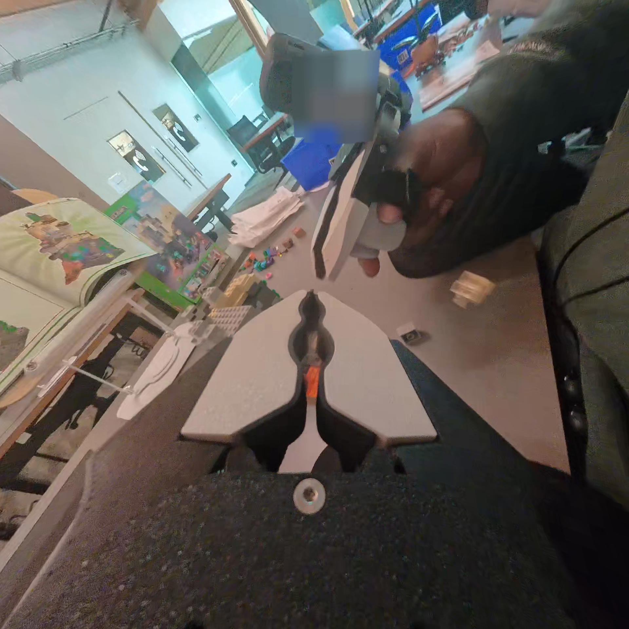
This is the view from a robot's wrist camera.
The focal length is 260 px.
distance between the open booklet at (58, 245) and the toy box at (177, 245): 25.1 cm
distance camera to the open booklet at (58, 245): 42.8 cm
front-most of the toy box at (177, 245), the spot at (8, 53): the toy box at (177, 245)
